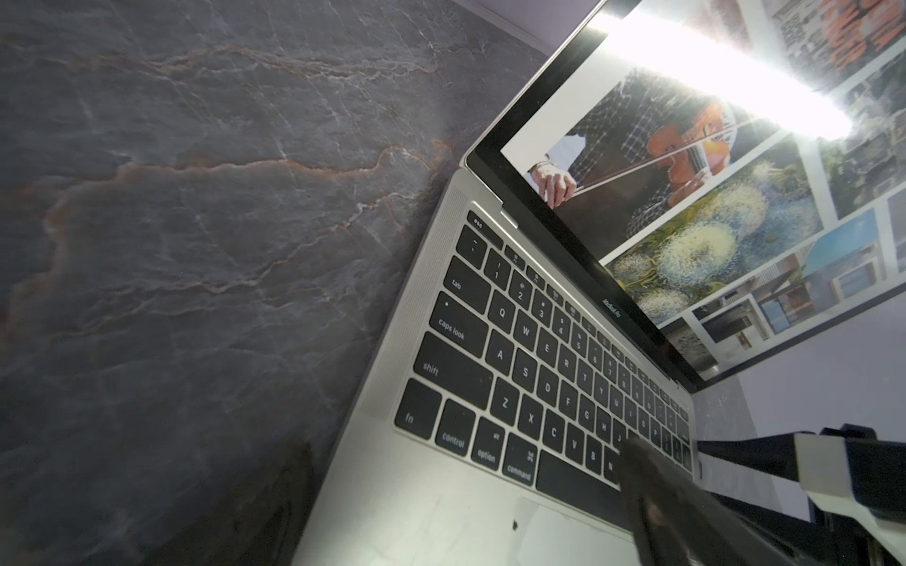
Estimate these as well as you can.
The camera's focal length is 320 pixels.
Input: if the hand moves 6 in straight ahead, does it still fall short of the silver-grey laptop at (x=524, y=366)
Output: no
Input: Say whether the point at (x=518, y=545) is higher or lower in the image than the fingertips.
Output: lower
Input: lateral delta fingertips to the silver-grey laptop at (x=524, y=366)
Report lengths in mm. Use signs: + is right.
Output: 34
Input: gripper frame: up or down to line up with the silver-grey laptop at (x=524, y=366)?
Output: down
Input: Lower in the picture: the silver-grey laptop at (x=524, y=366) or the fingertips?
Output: the fingertips
